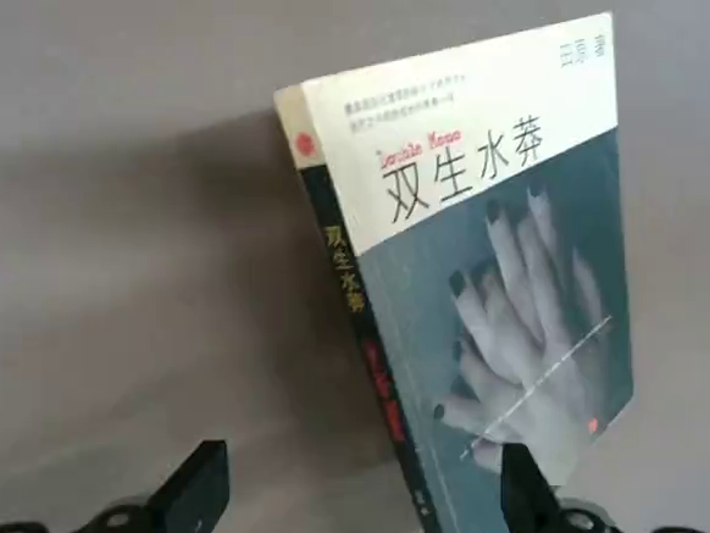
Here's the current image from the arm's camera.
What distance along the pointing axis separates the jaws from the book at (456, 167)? Looks like 23 mm.
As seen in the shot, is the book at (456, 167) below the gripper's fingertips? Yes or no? No.
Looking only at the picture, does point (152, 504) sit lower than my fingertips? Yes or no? Yes.
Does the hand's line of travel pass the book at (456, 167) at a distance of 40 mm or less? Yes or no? No
